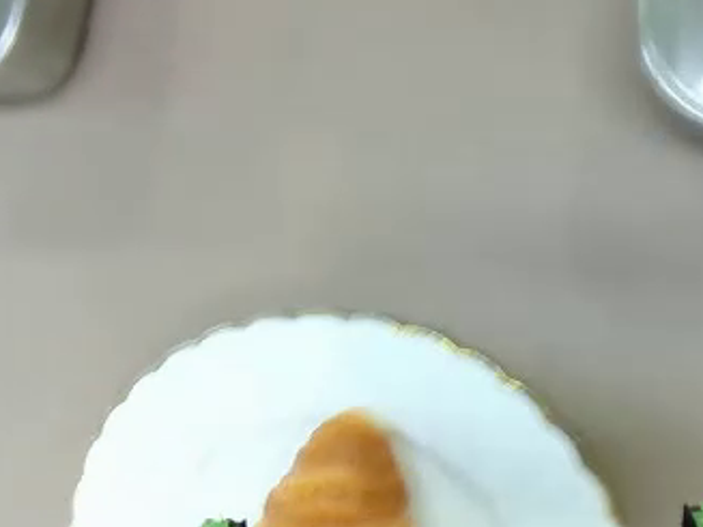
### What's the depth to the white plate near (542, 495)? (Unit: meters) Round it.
roughly 0.24 m

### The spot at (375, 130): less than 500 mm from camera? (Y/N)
Y

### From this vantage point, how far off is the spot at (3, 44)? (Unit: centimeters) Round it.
roughly 26 cm

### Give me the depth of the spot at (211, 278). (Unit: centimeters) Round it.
roughly 29 cm

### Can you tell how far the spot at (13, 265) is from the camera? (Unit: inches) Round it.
roughly 13 in

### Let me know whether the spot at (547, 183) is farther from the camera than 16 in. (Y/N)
N

